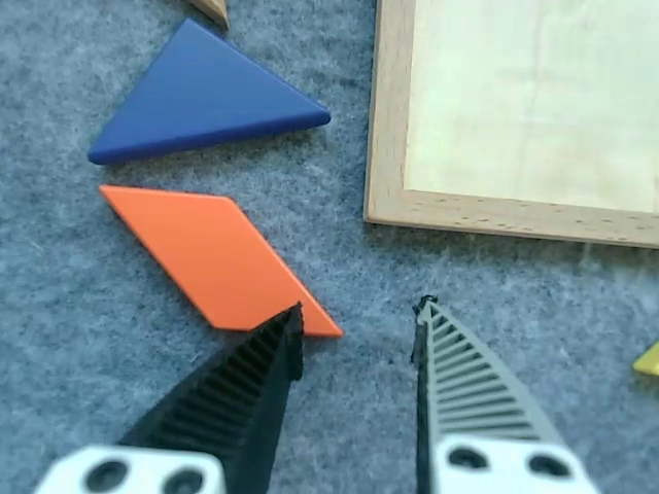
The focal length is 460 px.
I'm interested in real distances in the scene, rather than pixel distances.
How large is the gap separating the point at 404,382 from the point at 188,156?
0.088 m

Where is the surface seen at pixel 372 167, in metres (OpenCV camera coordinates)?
(0.012, -0.022, 0.127)

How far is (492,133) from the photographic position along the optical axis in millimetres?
137

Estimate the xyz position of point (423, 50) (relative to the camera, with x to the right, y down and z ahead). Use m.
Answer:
(0.028, -0.058, 0.137)

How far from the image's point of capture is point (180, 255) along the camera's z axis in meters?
0.121

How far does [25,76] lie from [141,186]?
44 millimetres

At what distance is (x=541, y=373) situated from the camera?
0.446ft

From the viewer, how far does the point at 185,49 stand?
12.4 cm

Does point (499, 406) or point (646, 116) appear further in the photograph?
point (646, 116)

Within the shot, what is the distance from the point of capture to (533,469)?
6.8 centimetres

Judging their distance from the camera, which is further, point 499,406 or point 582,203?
point 582,203

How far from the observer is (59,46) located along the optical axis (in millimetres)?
130

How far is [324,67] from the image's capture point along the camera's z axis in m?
0.137

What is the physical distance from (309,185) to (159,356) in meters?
0.063

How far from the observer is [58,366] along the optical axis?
0.411 ft

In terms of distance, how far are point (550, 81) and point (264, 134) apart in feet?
0.285

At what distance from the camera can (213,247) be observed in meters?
0.122

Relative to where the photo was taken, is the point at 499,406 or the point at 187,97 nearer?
the point at 499,406

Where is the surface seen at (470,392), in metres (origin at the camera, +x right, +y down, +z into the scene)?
(0.025, 0.026, 0.084)

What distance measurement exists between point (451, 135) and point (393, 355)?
66 mm

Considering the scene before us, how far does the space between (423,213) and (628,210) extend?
64 millimetres
